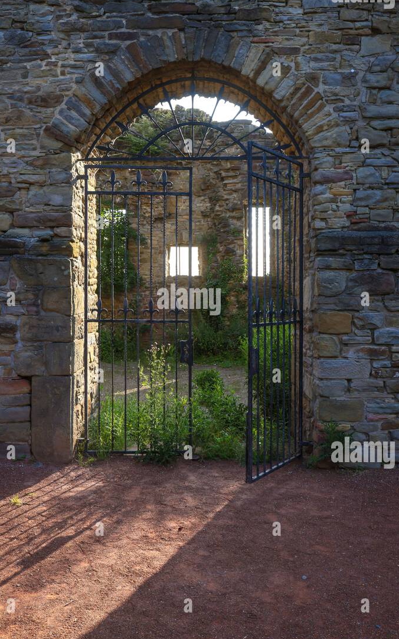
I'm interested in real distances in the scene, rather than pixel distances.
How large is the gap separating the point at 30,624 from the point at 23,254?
3.33m

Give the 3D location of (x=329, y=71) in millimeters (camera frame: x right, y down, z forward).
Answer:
(1232, -2352, 4972)

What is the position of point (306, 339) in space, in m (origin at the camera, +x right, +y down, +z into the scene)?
(1.09, 0.20, 5.31)

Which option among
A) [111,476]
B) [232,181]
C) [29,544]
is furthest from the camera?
[232,181]

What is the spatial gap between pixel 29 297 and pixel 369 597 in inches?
147

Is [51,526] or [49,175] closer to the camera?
[51,526]

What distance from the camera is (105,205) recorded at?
12.4 m

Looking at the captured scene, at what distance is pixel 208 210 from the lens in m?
13.1

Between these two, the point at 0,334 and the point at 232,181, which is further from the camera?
the point at 232,181

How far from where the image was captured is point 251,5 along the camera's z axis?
16.5 feet

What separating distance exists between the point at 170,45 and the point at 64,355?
315 centimetres

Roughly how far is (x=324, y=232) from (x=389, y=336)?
115 cm

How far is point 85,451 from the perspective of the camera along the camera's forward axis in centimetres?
512

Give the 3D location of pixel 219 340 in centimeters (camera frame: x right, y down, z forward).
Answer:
(47, 49, 1203)

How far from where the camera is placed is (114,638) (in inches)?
94.6

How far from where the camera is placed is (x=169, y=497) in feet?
13.9

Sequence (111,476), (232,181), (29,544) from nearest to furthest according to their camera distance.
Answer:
(29,544)
(111,476)
(232,181)

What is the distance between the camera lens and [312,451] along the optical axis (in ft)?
16.6

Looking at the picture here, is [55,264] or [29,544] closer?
[29,544]

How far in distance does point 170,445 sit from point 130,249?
28.2 ft

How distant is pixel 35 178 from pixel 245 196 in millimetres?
8293

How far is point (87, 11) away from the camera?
16.5 ft

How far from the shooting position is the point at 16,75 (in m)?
5.01
